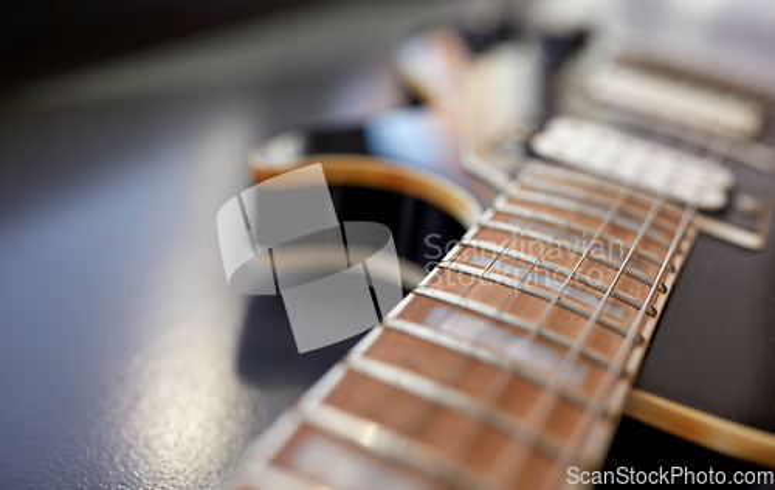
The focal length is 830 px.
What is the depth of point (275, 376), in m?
0.259
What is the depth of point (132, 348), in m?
0.261
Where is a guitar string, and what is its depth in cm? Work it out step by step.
Location: (510, 293)
Edge pixels: (423, 417), (588, 197)
Apparent size = √((588 - 423)² + (417 - 197)²) = 275 px
Real size ≈ 6.7 cm
Depth = focal length × real size / apparent size = 830 × 6.7 / 275 = 20.2 cm
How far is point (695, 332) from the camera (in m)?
0.227
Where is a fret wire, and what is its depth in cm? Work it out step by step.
Location: (448, 399)
Edge pixels: (349, 355), (575, 458)
Apparent size = √((575 - 349)² + (458 - 355)²) = 248 px
Real size ≈ 5.4 cm
Depth = focal length × real size / apparent size = 830 × 5.4 / 248 = 18.1 cm
